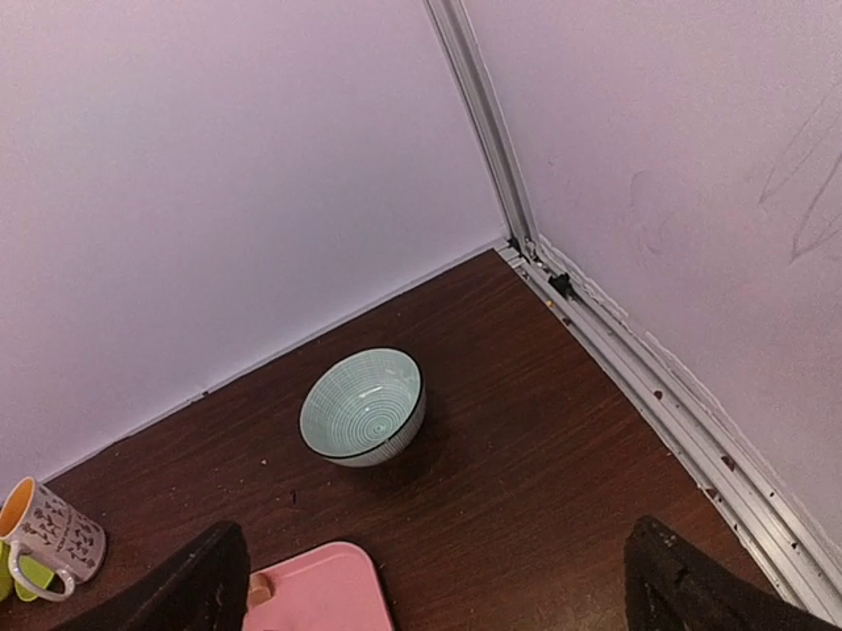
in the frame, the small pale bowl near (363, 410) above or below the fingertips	Above
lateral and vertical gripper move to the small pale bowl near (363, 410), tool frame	Left by 5.9 cm, then down by 14.6 cm
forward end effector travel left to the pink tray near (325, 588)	11.7 cm
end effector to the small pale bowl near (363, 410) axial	25.4 cm
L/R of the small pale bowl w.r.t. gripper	Left
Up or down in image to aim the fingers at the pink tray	Down
